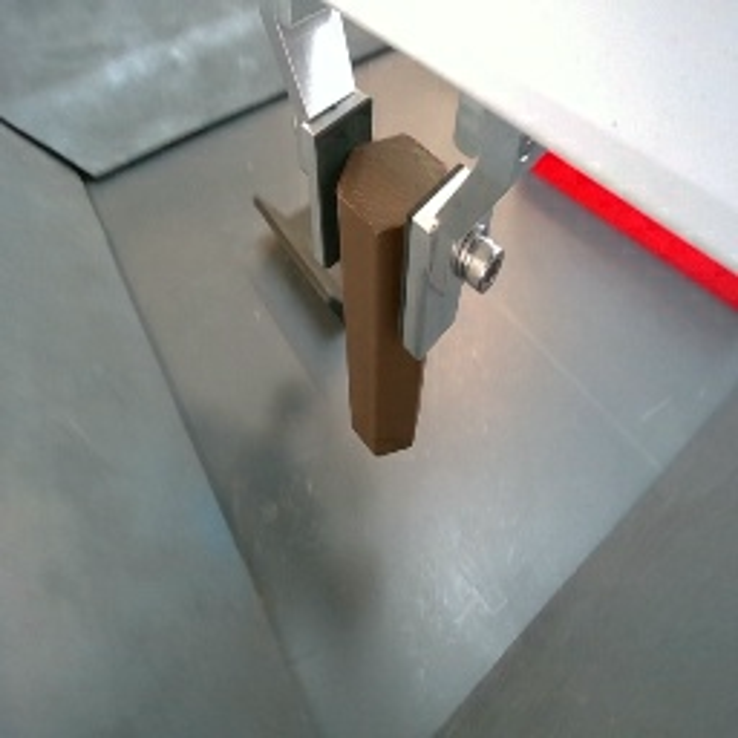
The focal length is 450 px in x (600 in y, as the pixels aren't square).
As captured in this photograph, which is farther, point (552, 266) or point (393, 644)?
point (552, 266)

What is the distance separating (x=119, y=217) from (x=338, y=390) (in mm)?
283

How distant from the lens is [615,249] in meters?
0.402

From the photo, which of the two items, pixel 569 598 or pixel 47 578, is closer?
pixel 47 578

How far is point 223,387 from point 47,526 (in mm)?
148

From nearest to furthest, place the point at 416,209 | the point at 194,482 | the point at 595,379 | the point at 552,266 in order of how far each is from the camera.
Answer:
1. the point at 416,209
2. the point at 194,482
3. the point at 595,379
4. the point at 552,266

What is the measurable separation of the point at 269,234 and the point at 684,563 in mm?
364

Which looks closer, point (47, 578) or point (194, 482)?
point (47, 578)

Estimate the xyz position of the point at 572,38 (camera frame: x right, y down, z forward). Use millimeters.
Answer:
(30, -35, 63)

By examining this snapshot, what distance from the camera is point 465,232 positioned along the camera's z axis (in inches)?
4.33

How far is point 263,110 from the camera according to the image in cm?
53.9

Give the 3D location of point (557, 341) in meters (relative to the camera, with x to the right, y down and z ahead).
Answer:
(0.156, -0.016, 0.354)

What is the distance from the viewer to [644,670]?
192mm

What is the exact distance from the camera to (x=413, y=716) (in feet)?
0.776

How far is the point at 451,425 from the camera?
0.320 m

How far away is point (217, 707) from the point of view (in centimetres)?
20.3

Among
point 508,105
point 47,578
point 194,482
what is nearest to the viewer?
point 508,105

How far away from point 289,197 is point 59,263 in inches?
8.14

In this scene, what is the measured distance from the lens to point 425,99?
538 millimetres

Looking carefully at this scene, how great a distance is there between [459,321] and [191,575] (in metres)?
0.241

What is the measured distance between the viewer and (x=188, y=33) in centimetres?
51.0

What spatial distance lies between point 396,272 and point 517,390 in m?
0.232

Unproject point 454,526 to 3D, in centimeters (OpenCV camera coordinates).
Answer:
(5.9, 7.5, 28.5)
